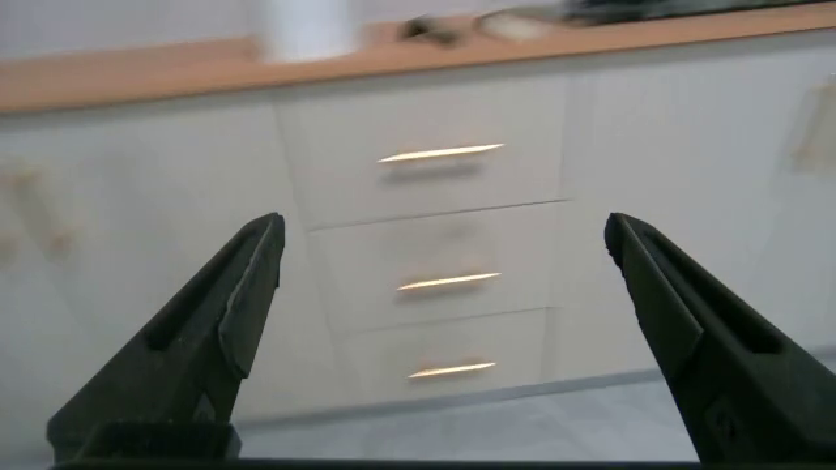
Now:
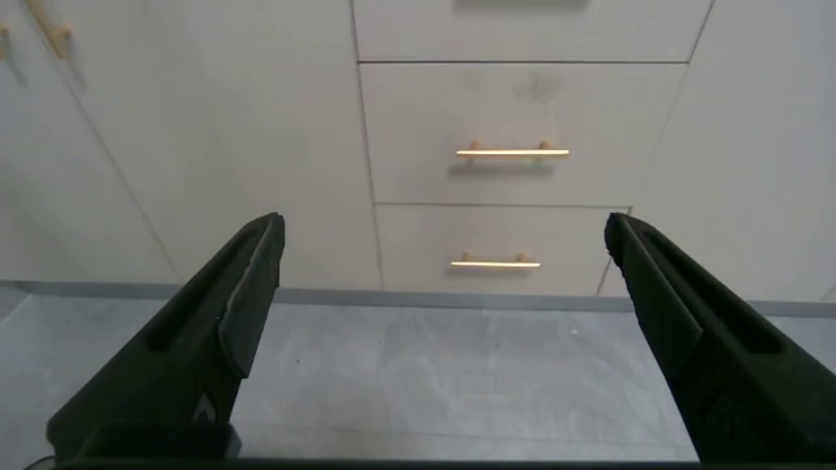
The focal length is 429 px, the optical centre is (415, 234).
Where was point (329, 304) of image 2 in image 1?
[306, 424]
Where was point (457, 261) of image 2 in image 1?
[417, 373]
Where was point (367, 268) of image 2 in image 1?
[338, 388]
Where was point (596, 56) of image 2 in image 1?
[497, 206]
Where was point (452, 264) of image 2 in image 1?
[412, 376]
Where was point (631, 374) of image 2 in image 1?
[585, 449]
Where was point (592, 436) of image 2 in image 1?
out of view
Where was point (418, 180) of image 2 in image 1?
[373, 311]
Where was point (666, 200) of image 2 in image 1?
[578, 298]
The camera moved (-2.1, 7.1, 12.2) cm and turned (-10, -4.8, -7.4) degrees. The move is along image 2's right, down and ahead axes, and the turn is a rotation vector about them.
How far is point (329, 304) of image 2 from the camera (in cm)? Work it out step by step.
In image 1: (306, 424)
Lens distortion: small
Corrected for the turn = (306, 424) rotated by (10, 4.8, 7.4) degrees = (331, 326)
Shift in y = 326 − 304 = 22 px
Pixels from centre = 326 − 234 = 92 px
Depth = (focal length × move down − pixels from centre × move ahead) ÷ shift = (429 × 7.1 − 92 × 12.2) ÷ 22 = (3045.9 − 1122.4) ÷ 22 = 1923.5 ÷ 22 = 87.4 cm
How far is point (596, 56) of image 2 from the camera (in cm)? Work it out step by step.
In image 1: (497, 206)
Lens distortion: small
Corrected for the turn = (497, 206) rotated by (10, 4.8, 7.4) degrees = (546, 142)
Shift in y = 142 − 56 = 86 px
Pixels from centre = 142 − 234 = -92 px
Depth = (focal length × move down − pixels from centre × move ahead) ÷ shift = (429 × 7.1 − (-92) × 12.2) ÷ 86 = (3045.9 − (-1122.4)) ÷ 86 = 4168.3 ÷ 86 = 48.5 cm
